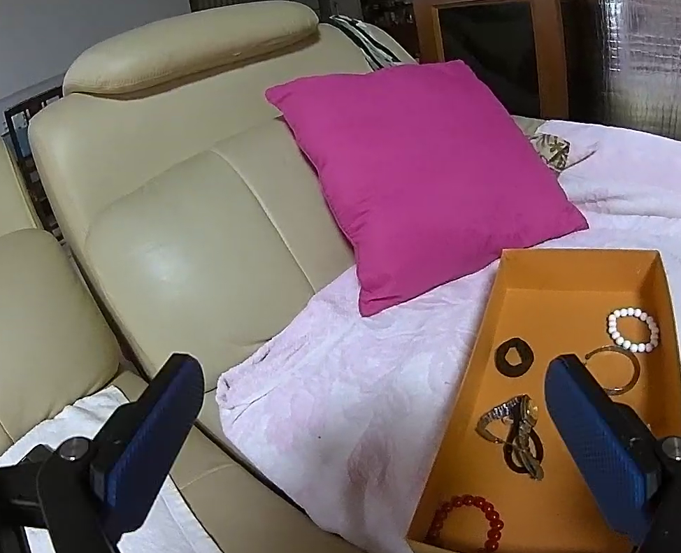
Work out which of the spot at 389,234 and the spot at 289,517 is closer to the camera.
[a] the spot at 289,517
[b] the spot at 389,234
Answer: a
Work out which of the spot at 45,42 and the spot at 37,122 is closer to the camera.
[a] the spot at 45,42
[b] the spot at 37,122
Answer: b
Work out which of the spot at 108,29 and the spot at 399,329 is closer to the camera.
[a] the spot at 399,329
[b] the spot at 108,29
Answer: a
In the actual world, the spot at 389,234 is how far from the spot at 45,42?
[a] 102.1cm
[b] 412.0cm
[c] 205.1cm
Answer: b
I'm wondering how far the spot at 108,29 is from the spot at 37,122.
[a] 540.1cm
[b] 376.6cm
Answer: b
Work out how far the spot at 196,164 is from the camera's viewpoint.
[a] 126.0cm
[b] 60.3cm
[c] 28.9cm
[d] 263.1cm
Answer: b
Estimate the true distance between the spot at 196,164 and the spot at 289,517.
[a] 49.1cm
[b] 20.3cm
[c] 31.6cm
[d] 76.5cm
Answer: a
